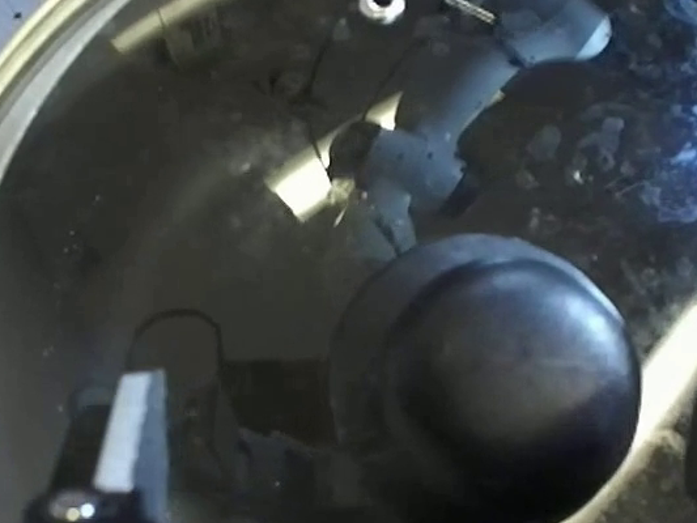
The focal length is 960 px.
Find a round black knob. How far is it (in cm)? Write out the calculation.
Pixel: (483, 361)
Edge pixels: (400, 256), (569, 514)
Size in the image = sqrt((569 - 400)**2 + (514 - 256)**2) = 308 px
True size ~ 5.5 cm
Depth = focal length * true size / size in the image = 960 * 5.5 / 308 = 17.1 cm
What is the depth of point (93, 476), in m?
0.13
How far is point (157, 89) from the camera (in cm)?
21.8
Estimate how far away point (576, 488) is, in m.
0.16
